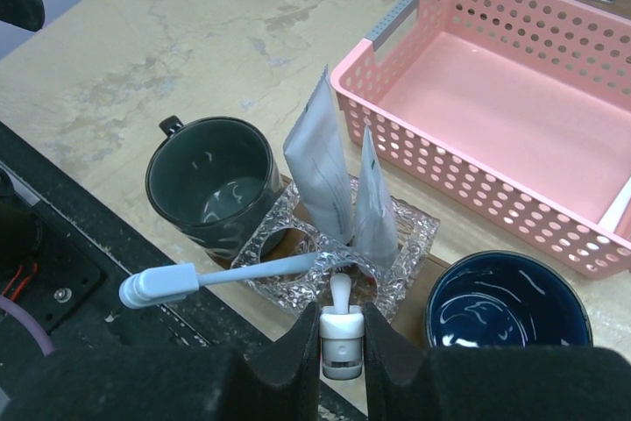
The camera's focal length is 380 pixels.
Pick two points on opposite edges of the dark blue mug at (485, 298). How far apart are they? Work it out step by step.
Real size ~ 8.3 cm
Opposite edges: (429, 300), (578, 297)
Size in pixels = sqrt((578 - 429)**2 + (300 - 297)**2) = 149 px
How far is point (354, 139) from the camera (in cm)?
39.3
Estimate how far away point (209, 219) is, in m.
0.334
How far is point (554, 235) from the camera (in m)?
0.299
